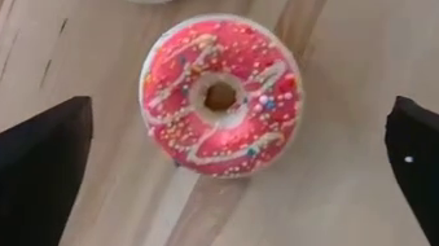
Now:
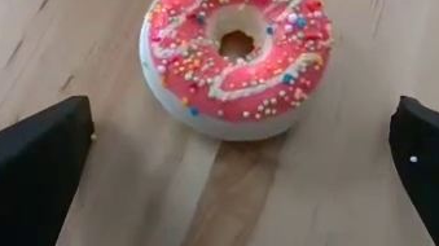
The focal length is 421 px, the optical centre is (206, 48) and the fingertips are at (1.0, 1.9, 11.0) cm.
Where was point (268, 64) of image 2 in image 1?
[237, 137]
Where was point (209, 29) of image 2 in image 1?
[192, 97]
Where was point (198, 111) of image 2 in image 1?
[180, 166]
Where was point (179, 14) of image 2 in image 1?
[165, 88]
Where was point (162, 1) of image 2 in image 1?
[152, 72]
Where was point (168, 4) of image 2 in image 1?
[157, 77]
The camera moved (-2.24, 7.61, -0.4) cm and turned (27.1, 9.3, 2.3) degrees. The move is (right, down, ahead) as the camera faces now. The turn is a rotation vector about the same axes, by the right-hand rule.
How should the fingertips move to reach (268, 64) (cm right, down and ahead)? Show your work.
Same point in image 1: (237, 137)
Lens distortion: small
Without the rotation = (237, 137) rotated by (-27.1, -9.3, -2.3) degrees = (175, 390)
Parallax in y = 390 - 64 = 326 px
Pixels from centre = 390 - 48 = 342 px
Depth = (focal length * move down - pixels from centre * move ahead) / parallax = (421 * 7.61 - 342 * (-0.4)) / 326 = (3203.81 - (-136.8)) / 326 = 3340.61 / 326 = 10.2 cm
Right of the camera = (x - centre x) * depth / focal length = (268 - 206) * 10.2 / 421 = 1.5 cm
Down from the camera = (y - centre y) * depth / focal length = (64 - 48) * 10.2 / 421 = 0.4 cm
Offset = (right, down, depth) - fingertips = (1.5, 0.4, 10.2) - (1.0, 1.9, 11.0) = (0.5, -1.5, -0.8) cm
Would closing now pinch that exact spot? maybe
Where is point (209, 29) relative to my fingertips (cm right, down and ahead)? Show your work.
Same point in image 1: (192, 97)
Lens distortion: small
Without the rotation = (192, 97) rotated by (-27.1, -9.3, -2.3) degrees = (119, 336)
Parallax in y = 336 - 29 = 307 px
Pixels from centre = 336 - 48 = 288 px
Depth = (focal length * move down - pixels from centre * move ahead) / parallax = (421 * 7.61 - 288 * (-0.4)) / 307 = (3203.81 - (-115.2)) / 307 = 3319.01 / 307 = 10.8 cm
Right of the camera = (x - centre x) * depth / focal length = (209 - 206) * 10.8 / 421 = 0.1 cm
Down from the camera = (y - centre y) * depth / focal length = (29 - 48) * 10.8 / 421 = -0.5 cm
Offset = (right, down, depth) - fingertips = (0.1, -0.5, 10.8) - (1.0, 1.9, 11.0) = (-0.9, -2.4, -0.2) cm
Would closing now pinch that exact spot? no
